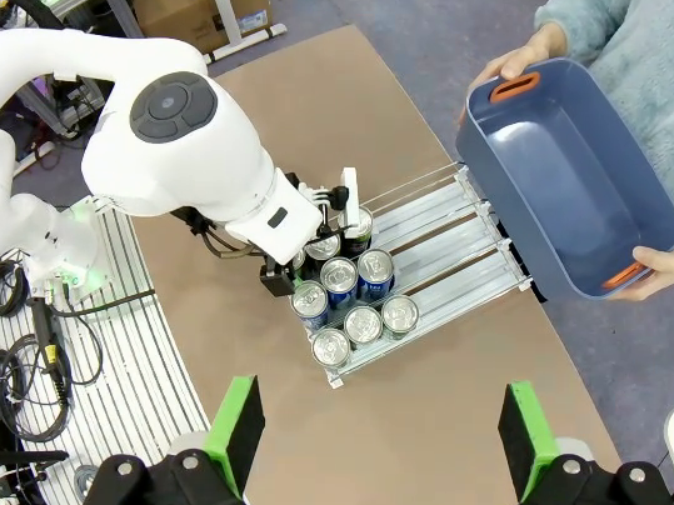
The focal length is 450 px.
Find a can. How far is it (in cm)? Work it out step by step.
Pixel: (309, 300)
Opposite edges: (298, 314), (327, 294)
Size in the image = √((327 − 298)² + (314 − 294)²) = 35 px
Real size ≈ 4.7 cm
Distance = focal length × real size ÷ size in the image = 450 × 4.7 ÷ 35 = 60.4 cm
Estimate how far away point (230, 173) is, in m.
0.350
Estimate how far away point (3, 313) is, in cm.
82.2
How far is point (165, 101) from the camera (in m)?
0.295
